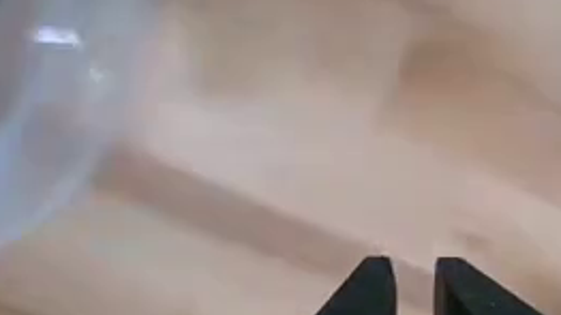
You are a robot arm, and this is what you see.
> What's the distance to point [523, 247] from the camera position?
A) 11.1 centimeters
B) 25.8 centimeters
C) 16.9 centimeters
D) 39.2 centimeters
B
> Camera distance of point [332, 52]?
A) 24.2 centimeters
B) 37.2 centimeters
A
> point [249, 298] further than 10 centimeters from cam
A) Yes
B) No
A
> Estimate depth: point [5, 226].
A) 26.5 centimeters
B) 13.1 centimeters
A
